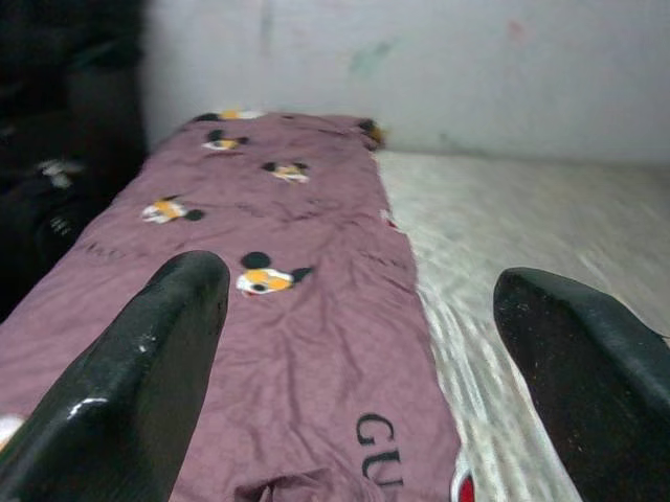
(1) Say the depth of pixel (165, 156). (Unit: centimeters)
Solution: It's roughly 109.0 cm from the lens.
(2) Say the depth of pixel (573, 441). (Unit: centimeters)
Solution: It's roughly 7.2 cm from the lens.
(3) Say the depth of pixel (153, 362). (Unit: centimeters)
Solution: It's roughly 6.2 cm from the lens.
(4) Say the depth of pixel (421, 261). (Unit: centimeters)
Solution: It's roughly 81.3 cm from the lens.
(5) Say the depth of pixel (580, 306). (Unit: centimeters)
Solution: It's roughly 7.1 cm from the lens.
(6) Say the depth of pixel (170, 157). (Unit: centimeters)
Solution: It's roughly 108.2 cm from the lens.
